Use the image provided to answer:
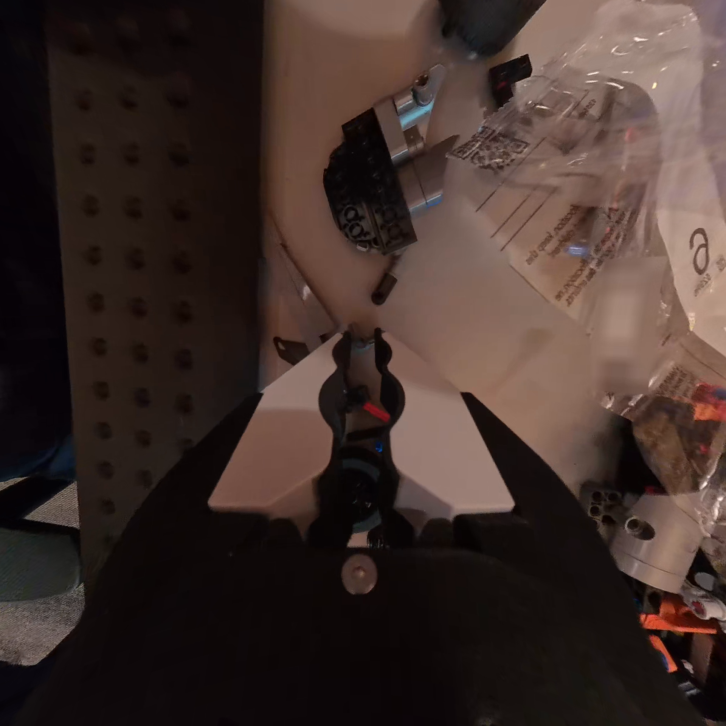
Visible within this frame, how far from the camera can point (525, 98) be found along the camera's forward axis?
94 millimetres

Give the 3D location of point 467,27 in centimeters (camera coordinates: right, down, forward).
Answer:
(4.0, -13.0, 11.8)

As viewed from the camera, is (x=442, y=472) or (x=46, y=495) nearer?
(x=442, y=472)

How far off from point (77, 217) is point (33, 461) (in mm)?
251

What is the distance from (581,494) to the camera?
6.40 inches

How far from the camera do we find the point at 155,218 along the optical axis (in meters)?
0.14

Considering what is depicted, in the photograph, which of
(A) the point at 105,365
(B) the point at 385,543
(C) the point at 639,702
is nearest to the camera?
(C) the point at 639,702

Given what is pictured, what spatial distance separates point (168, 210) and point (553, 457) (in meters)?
0.22

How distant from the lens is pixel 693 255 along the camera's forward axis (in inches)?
4.84

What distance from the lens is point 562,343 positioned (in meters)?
0.15

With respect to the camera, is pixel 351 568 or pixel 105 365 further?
pixel 105 365

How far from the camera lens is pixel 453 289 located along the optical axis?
0.15 metres

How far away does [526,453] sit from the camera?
0.248ft

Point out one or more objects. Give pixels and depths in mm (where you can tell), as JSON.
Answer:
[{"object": "black pin", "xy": [385, 292], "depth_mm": 147}, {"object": "black curved assembly", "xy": [373, 188], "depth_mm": 134}, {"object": "red pin", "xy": [373, 410]}, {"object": "studded panel", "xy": [157, 235], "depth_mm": 137}, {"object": "black tyre", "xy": [361, 491], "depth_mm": 161}]

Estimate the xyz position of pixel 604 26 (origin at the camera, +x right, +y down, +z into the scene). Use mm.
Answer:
(78, -109, 98)

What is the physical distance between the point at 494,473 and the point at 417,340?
96mm

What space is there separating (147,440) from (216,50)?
0.17 meters

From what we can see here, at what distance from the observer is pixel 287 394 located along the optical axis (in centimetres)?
9.3
